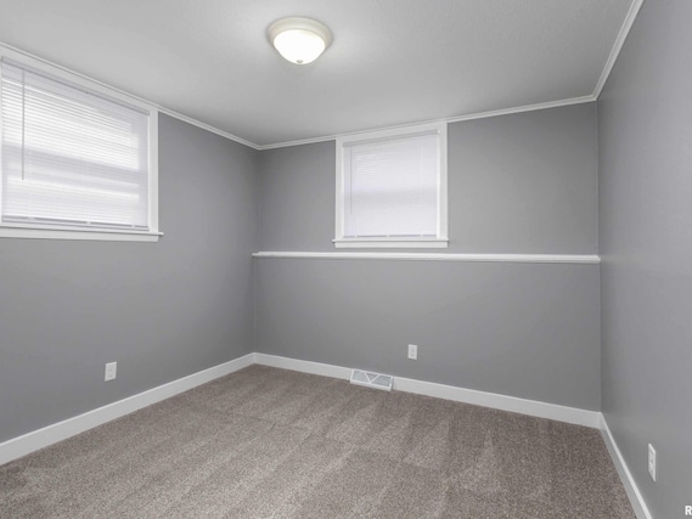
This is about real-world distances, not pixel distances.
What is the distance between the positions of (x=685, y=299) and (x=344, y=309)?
259 cm

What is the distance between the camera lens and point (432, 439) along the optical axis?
2.42 meters

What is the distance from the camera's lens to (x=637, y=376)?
5.72 feet

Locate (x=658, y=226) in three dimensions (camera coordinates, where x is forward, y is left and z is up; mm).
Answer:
(1473, -1225, 129)

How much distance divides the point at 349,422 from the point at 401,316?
104 cm

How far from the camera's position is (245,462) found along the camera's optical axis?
210 centimetres

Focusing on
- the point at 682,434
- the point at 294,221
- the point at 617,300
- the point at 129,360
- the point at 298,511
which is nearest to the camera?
the point at 682,434

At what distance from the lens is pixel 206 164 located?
3344 mm

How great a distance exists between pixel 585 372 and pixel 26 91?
4084 millimetres

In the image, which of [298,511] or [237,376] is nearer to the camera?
[298,511]

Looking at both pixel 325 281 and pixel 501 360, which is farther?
pixel 325 281

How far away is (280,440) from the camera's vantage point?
2357mm

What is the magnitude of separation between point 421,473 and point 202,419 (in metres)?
1.57

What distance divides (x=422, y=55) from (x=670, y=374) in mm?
1934

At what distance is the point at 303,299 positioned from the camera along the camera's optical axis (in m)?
3.74

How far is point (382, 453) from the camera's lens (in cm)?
223

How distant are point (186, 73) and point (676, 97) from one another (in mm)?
2502

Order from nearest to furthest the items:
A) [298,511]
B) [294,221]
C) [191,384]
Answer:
[298,511] → [191,384] → [294,221]

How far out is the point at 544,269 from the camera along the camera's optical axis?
110 inches

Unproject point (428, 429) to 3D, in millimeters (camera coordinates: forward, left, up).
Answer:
(2551, -569, -1179)

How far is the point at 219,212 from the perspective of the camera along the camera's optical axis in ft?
11.5

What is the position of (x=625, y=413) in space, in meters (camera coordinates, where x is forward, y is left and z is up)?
(1.95, -1.46, -0.81)

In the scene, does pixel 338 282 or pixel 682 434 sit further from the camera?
pixel 338 282
